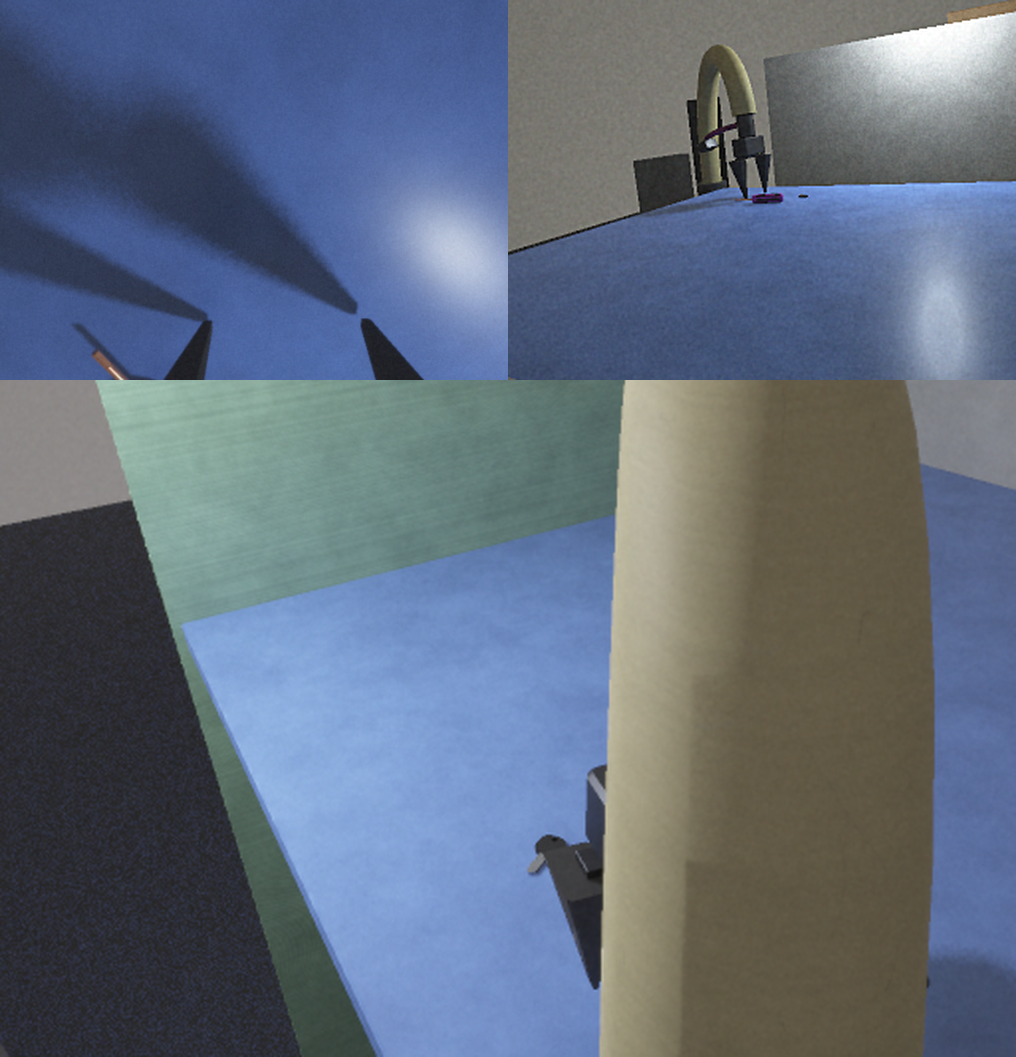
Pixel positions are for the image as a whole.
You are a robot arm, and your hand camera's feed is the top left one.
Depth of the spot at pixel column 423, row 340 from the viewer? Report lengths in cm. 16.9 centimetres
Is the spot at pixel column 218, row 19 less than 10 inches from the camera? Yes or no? yes
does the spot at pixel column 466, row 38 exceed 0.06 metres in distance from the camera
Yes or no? yes
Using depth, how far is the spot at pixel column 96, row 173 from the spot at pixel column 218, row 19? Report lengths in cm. 7.3 centimetres
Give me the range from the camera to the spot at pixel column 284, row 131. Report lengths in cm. 12.4 centimetres
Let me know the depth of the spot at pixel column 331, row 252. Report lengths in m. 0.146 metres
